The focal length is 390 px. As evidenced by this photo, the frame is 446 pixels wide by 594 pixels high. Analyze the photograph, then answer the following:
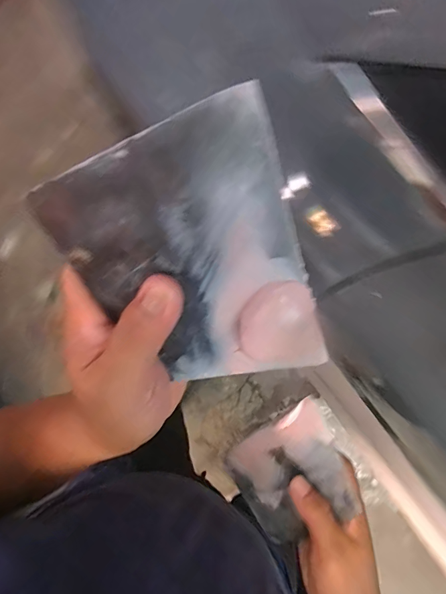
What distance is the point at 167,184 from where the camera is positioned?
145 millimetres

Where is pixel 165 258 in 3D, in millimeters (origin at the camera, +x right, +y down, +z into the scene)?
(-25, -17, 170)

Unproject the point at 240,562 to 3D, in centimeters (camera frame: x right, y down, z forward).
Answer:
(1.6, 24.6, 36.2)

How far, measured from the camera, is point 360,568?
312 mm

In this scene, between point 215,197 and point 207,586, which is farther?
point 207,586

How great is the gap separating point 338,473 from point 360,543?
0.053m

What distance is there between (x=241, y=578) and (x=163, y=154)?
0.362m

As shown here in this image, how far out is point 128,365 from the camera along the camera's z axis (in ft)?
0.585

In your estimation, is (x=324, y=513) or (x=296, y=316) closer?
(x=296, y=316)

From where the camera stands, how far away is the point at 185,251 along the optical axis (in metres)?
0.166

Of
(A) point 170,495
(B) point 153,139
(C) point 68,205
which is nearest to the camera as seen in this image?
(B) point 153,139

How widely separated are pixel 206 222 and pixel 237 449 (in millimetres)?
311

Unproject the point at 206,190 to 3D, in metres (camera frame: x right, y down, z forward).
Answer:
(-0.006, -0.040, 0.146)

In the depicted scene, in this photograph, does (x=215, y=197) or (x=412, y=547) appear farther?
(x=412, y=547)

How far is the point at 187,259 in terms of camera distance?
0.553 ft

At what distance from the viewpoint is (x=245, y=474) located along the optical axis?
0.396 m

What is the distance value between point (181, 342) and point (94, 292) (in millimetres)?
52

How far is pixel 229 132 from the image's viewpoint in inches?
5.13

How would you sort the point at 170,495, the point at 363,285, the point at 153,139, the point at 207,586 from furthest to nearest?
1. the point at 363,285
2. the point at 170,495
3. the point at 207,586
4. the point at 153,139

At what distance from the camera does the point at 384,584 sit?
1.288 m

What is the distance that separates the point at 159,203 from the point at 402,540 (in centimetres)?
155.9

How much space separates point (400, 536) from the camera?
1306 millimetres

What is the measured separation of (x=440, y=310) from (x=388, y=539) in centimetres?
124.3
